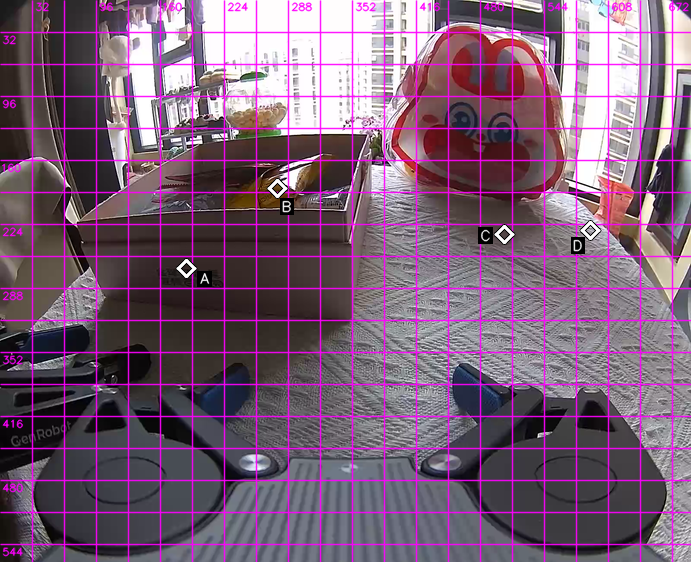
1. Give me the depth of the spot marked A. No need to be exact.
About 17 centimetres from the camera.
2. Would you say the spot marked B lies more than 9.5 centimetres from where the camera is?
yes
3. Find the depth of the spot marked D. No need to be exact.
Looks like 29 centimetres.
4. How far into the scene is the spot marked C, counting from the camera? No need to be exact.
27 centimetres.
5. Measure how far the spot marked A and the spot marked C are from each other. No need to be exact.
Just about 26 centimetres.
